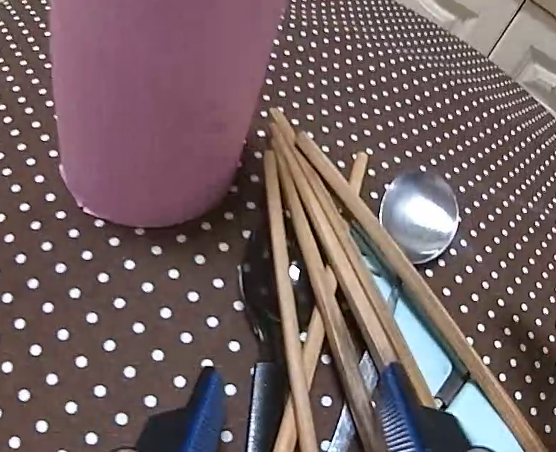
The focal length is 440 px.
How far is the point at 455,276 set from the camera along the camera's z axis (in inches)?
7.62

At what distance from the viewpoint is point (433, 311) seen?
0.16 m

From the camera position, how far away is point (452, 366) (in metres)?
0.15

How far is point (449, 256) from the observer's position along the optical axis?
199 mm

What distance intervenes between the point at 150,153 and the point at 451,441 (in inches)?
4.84

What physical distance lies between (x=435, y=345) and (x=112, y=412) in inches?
4.76

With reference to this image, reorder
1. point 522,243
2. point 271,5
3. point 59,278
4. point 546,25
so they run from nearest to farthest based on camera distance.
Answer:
1. point 271,5
2. point 59,278
3. point 522,243
4. point 546,25

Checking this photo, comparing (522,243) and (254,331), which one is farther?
(522,243)

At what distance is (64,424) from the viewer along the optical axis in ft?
0.37

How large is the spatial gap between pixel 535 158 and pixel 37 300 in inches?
13.18

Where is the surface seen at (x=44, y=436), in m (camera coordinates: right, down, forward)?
(-0.074, 0.063, 0.110)

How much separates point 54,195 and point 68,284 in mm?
44

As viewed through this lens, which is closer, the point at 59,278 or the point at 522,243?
the point at 59,278

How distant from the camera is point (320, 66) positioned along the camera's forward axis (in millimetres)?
270

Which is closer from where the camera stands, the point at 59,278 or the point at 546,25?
the point at 59,278

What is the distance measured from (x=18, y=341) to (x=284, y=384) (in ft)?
0.31

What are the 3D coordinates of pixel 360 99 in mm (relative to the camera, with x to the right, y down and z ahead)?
(50, -79, 258)

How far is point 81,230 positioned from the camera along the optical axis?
0.16 metres

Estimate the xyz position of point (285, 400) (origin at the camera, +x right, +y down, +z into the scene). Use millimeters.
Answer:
(2, 58, 137)

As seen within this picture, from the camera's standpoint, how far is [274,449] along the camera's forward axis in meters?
0.12

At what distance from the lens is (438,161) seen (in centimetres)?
24.4

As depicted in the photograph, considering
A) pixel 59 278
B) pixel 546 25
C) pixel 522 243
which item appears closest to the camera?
pixel 59 278
